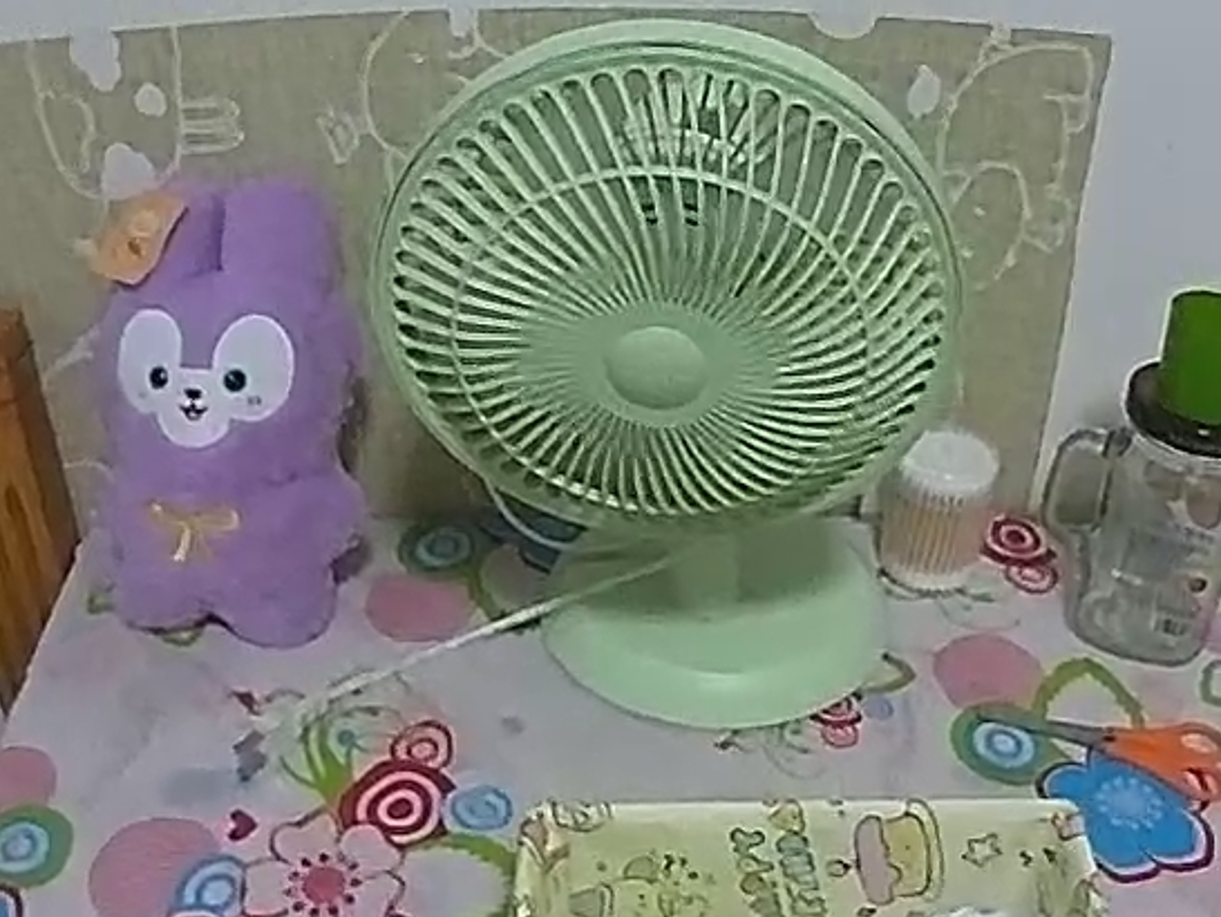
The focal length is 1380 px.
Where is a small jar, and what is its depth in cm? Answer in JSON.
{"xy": [940, 511], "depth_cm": 68.5}
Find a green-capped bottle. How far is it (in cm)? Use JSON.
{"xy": [1193, 490], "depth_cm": 60.3}
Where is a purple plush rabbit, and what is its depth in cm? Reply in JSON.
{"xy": [215, 428], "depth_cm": 62.4}
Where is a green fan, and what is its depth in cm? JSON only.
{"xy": [676, 372], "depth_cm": 47.4}
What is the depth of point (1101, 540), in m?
0.65
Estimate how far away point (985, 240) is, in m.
0.68
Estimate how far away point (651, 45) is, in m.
0.42
